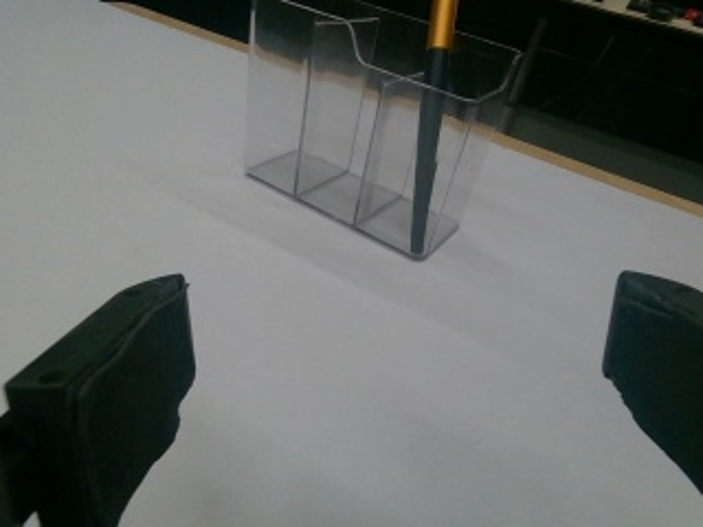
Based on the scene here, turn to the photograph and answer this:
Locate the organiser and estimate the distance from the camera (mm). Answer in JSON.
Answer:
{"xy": [376, 141], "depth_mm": 233}

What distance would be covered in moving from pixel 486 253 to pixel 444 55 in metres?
0.11

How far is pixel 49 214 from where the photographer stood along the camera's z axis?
22.9 cm

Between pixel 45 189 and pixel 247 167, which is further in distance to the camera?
pixel 247 167

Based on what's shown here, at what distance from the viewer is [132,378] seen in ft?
0.23

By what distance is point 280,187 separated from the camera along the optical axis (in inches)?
11.18

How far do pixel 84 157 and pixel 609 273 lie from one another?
1.038ft

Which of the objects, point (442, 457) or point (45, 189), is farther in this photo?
point (45, 189)

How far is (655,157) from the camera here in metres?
1.53

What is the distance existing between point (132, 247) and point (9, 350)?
70 mm

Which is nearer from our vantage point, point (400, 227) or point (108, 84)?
point (400, 227)

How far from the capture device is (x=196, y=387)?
6.56 inches

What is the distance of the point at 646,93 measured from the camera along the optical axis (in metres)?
1.48

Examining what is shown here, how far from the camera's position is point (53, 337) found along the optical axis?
0.17m

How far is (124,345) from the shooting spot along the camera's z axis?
6.8 centimetres

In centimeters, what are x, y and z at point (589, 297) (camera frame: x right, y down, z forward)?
(13.1, 1.9, 25.9)

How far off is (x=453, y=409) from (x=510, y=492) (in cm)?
3.4

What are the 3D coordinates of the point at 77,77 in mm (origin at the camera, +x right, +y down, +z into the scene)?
(-212, -144, 370)
